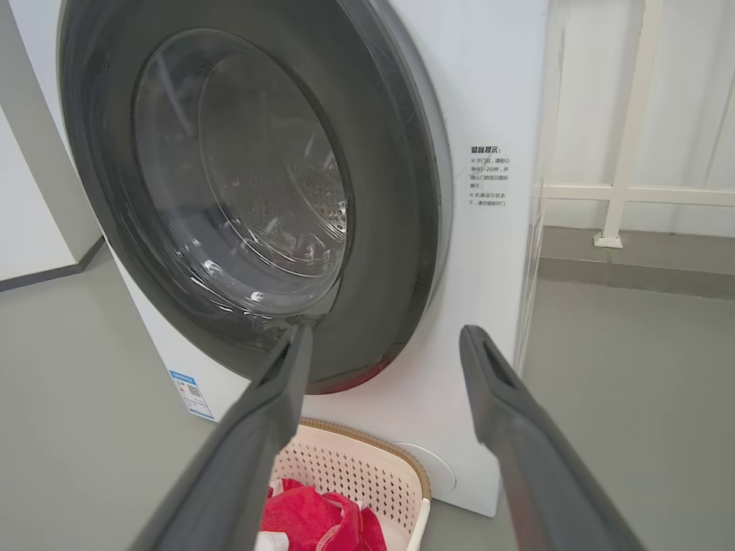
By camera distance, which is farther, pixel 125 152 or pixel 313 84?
pixel 125 152

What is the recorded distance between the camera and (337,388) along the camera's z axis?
421 mm

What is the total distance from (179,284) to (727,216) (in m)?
1.33

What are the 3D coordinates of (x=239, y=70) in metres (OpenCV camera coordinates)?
(-0.120, -0.191, 0.348)

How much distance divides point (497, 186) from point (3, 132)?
1.80 meters

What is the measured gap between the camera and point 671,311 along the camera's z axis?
2.817 ft

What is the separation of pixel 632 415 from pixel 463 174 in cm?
58.5

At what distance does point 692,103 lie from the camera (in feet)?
2.82

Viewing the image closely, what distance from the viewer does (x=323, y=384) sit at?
16.68 inches

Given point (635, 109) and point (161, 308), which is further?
point (635, 109)

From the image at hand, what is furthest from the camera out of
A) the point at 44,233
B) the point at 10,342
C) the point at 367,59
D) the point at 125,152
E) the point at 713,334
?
the point at 44,233

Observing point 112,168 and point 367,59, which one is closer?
point 367,59

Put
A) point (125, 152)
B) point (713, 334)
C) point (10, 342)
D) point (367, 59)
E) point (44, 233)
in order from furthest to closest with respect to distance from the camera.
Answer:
point (44, 233), point (10, 342), point (713, 334), point (125, 152), point (367, 59)

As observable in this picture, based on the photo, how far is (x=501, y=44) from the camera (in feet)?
0.79

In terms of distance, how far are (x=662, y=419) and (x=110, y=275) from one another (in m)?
1.74

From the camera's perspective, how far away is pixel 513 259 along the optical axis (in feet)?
1.01

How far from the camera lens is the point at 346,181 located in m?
0.30

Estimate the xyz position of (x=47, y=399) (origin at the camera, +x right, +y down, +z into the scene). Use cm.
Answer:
(-73.2, 28.5, 84.7)

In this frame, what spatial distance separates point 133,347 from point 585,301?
1.16 meters

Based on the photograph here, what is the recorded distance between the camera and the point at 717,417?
1.943 feet

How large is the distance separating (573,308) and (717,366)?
0.959ft

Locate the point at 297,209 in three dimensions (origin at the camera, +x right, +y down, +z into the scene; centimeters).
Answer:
(-8.2, -7.6, 43.6)

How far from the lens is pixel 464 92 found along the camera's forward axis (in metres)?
0.27
